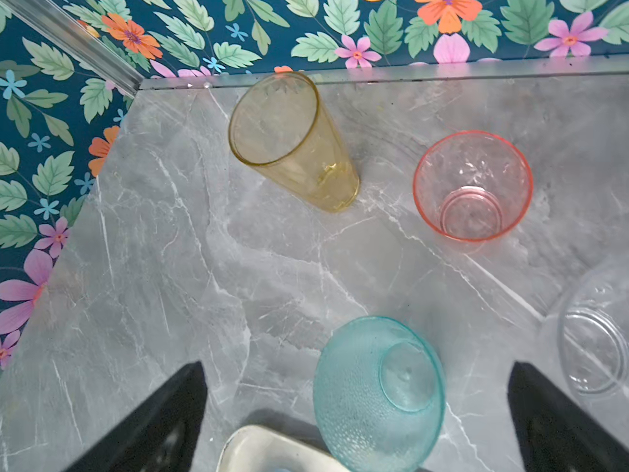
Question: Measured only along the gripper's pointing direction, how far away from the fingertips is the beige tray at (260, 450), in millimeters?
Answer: 111 mm

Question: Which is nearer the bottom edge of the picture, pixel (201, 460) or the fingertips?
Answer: pixel (201, 460)

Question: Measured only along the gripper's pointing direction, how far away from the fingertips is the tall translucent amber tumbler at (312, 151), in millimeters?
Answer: 185 mm

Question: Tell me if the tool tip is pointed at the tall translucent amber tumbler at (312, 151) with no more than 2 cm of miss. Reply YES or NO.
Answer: NO

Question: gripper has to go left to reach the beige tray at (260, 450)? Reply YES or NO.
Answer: YES

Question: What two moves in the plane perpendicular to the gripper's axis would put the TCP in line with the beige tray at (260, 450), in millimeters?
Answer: left 86 mm, down 252 mm

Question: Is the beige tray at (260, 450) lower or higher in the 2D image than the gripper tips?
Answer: lower

